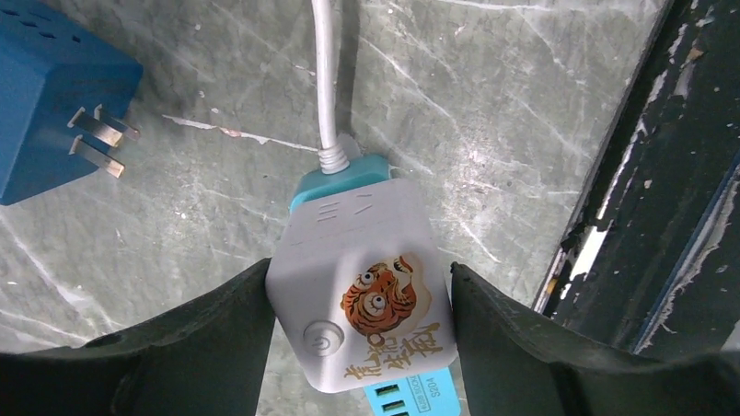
<question>What's the depth of the teal power strip at [414, 401] in this frame in centimeters? Answer in JSON.</question>
<answer>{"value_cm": 22.4}</answer>
<question>Which is more near to the fingers, the blue plastic cube socket at [63, 72] or the white plug at [358, 294]? Answer in JSON.</question>
<answer>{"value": "white plug"}</answer>
<question>teleop check: sideways distance from claw to the teal power strip at [414, 401] in centimeters? Answer in JSON. Positive means right.</question>
<answer>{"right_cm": 2.4}</answer>
